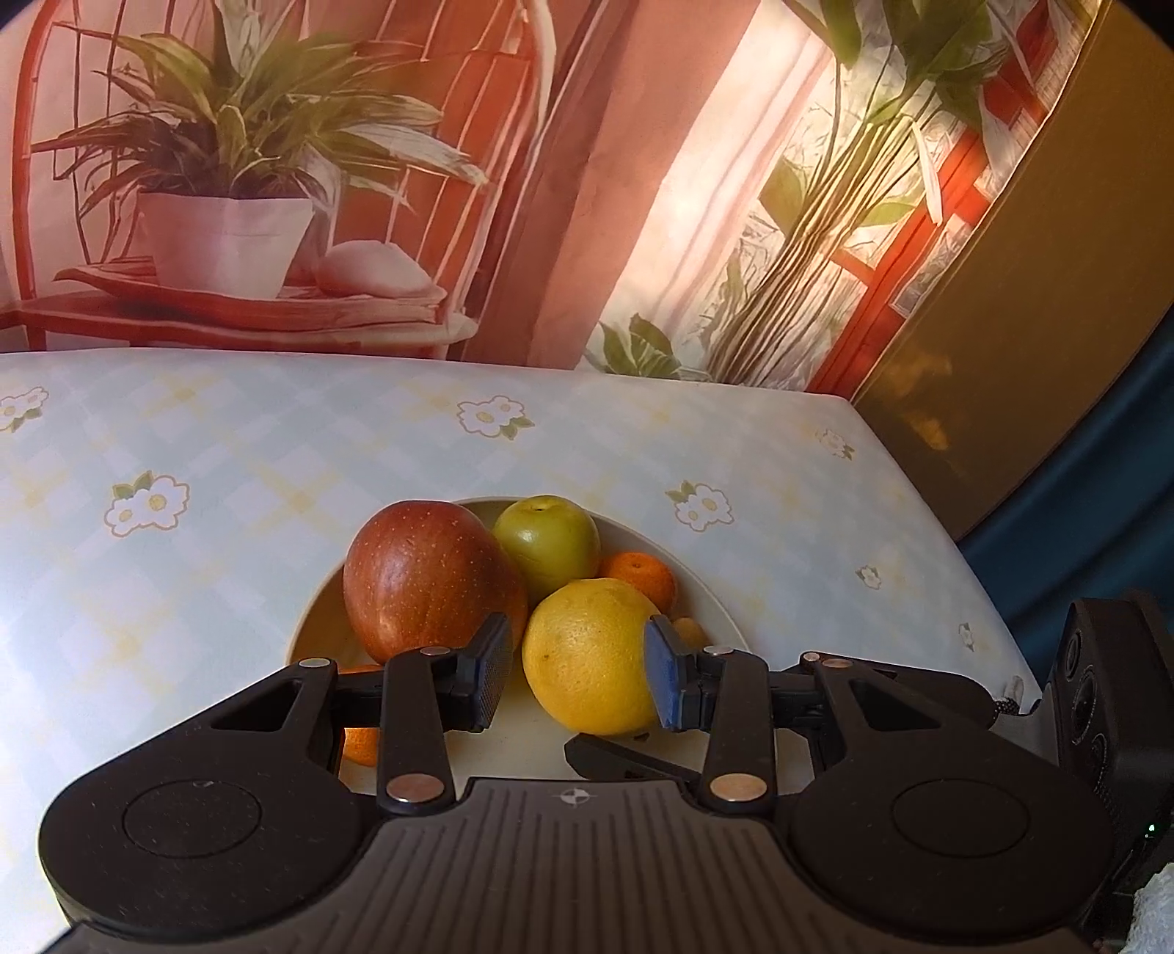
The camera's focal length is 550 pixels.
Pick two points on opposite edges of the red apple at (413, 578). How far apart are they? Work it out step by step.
Real span ≈ 6.1 cm
Opposite edges: (342, 587), (515, 567)
Apparent span = sqrt((515 - 342)^2 + (587 - 567)^2) = 174 px
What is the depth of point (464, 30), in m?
0.243
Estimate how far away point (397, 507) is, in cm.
18.2
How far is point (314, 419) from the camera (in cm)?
27.1
